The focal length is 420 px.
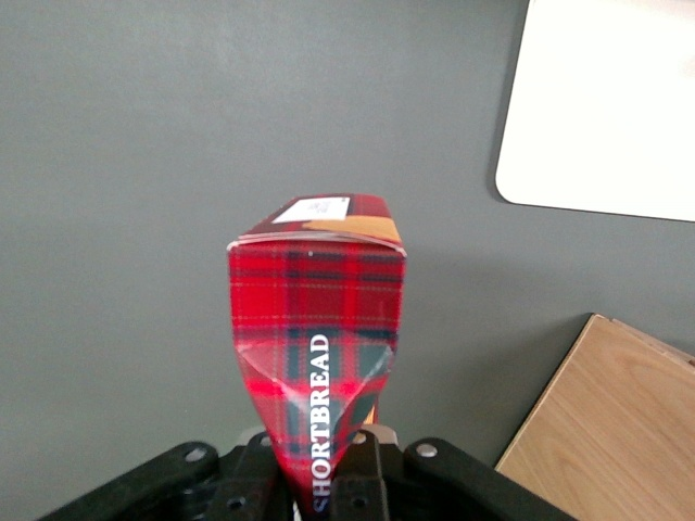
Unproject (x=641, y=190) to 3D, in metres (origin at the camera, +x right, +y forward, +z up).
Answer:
(0.390, 0.561, 0.102)

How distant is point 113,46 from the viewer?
48.6 cm

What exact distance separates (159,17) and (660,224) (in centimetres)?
69.8

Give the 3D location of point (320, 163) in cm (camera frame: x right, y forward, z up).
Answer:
(-3.8, 53.6, 13.1)

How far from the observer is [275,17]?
485mm

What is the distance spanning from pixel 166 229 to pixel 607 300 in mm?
631

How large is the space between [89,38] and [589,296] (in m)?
0.730

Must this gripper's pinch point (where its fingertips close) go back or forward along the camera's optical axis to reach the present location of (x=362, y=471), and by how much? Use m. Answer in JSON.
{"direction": "back", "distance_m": 0.066}

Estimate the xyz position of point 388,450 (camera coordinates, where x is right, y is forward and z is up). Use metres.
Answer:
(0.011, 0.118, -0.052)

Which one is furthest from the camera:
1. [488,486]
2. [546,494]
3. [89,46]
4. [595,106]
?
[546,494]

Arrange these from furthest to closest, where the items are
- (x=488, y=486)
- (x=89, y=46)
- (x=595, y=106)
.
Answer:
(x=595, y=106)
(x=89, y=46)
(x=488, y=486)

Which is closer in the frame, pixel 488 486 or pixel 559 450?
pixel 488 486

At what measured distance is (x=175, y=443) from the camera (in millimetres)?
654

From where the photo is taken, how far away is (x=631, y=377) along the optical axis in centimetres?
52.4

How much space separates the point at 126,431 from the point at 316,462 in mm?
676

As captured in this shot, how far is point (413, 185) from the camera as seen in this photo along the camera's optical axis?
550 millimetres

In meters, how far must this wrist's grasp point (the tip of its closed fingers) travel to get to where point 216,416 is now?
0.546

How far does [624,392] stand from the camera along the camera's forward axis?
20.69 inches

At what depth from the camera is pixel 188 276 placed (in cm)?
57.4

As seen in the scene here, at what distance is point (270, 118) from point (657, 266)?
577 millimetres

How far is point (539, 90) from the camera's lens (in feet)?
1.704

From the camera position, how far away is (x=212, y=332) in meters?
0.600

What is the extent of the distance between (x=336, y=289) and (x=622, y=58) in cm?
59.3

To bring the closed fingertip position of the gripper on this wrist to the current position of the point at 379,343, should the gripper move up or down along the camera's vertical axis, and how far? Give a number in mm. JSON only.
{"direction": "up", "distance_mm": 35}

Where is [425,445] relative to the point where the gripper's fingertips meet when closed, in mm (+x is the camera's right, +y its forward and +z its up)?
(32, -53, 5)

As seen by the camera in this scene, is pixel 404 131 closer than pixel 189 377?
Yes

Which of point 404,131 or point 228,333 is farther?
point 228,333
